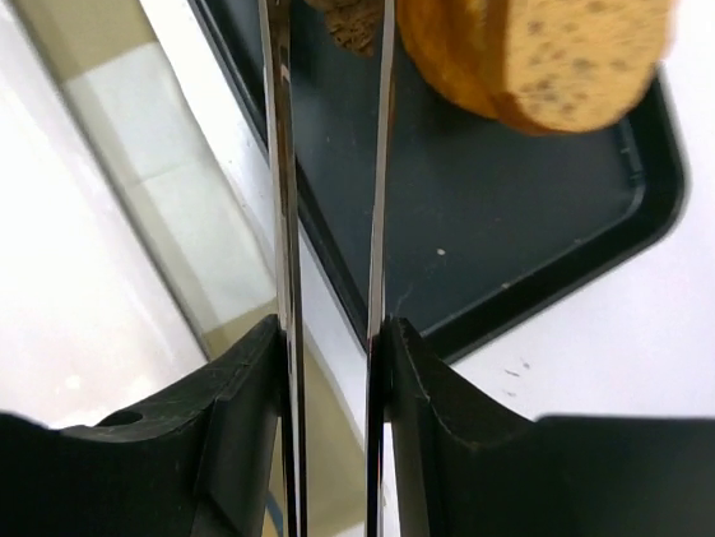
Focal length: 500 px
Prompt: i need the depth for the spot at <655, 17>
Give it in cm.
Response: 19.9 cm

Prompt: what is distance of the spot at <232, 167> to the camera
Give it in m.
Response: 0.265 m

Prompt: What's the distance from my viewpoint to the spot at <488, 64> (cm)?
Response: 19.8 cm

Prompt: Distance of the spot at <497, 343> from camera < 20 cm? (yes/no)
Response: no

